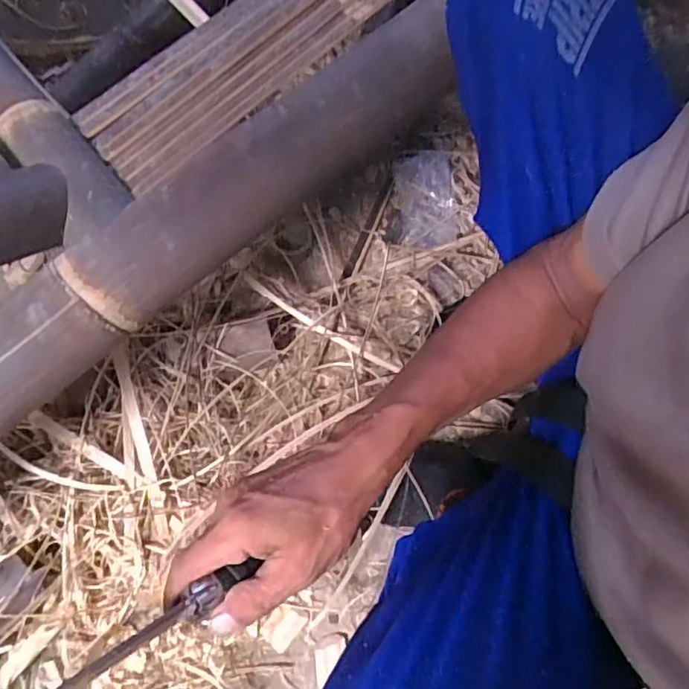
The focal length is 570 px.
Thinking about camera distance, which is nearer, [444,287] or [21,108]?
[21,108]

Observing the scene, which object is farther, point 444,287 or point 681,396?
point 444,287

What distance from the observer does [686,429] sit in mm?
364

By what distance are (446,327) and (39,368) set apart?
313 mm

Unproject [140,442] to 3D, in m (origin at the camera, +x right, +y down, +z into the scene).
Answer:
(-0.251, 0.120, 0.704)

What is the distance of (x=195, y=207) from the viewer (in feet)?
1.495

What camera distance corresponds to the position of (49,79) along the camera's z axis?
0.875m

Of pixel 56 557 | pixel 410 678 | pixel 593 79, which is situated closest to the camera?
pixel 410 678

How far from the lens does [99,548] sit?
2.322 feet

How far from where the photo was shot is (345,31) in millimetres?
510

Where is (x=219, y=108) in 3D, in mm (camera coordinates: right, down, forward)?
(-109, -207, 502)

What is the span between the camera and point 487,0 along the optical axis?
1.364 ft

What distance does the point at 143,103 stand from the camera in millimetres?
496

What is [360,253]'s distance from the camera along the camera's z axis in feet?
2.743

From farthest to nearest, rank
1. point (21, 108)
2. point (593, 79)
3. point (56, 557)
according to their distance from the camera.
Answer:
point (56, 557), point (21, 108), point (593, 79)

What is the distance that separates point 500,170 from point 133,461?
531 millimetres

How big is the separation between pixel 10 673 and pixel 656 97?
89.8cm

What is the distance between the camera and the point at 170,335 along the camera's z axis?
2.415 ft

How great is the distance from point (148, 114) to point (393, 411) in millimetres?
338

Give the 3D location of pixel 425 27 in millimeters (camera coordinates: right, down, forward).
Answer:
(71, -276, 498)

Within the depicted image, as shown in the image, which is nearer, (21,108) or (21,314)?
(21,314)

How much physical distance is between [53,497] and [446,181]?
2.250 ft
